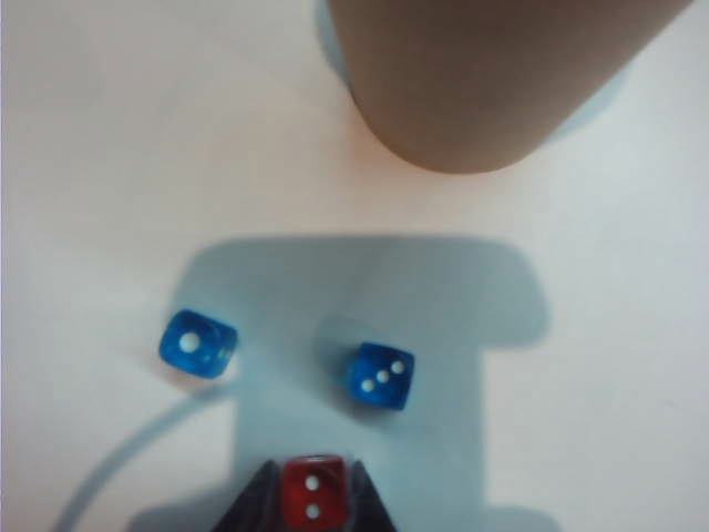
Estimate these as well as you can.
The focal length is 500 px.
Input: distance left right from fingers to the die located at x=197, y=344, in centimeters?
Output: Left by 2.4 cm
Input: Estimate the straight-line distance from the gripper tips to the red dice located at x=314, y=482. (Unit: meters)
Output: 0.006 m
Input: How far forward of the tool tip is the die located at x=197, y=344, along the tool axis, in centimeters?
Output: 1.6 cm
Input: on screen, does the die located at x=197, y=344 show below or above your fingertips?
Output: Above
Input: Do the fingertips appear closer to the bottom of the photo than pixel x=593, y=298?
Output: Yes
